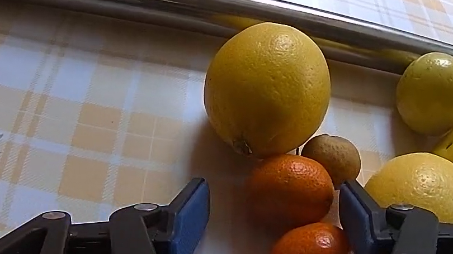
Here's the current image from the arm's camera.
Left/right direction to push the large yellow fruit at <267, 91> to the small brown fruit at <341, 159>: right.
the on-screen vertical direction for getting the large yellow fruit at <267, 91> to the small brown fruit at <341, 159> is down
